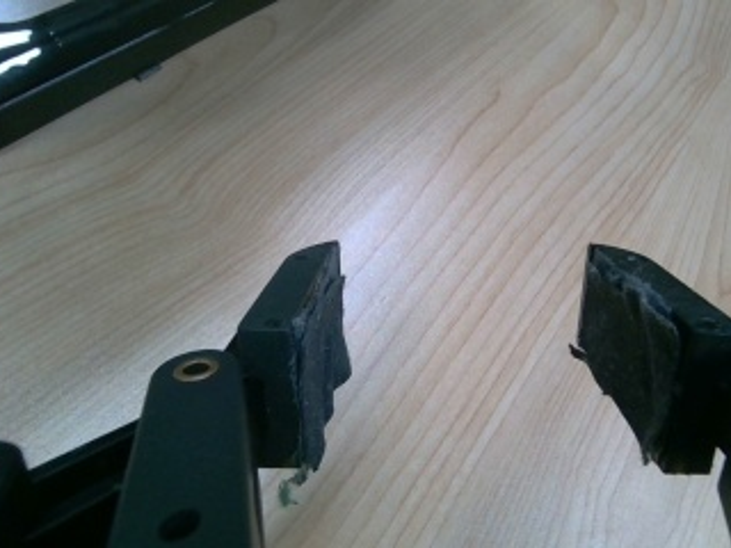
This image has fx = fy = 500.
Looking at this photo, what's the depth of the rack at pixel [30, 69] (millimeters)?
approximately 167 mm
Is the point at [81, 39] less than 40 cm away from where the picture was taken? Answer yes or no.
yes
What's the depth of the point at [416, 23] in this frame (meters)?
approximately 0.235 m
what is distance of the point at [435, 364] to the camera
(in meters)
approximately 0.157 m
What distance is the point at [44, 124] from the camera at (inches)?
approximately 6.8 in
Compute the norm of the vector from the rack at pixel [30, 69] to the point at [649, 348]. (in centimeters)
approximately 19.3 cm
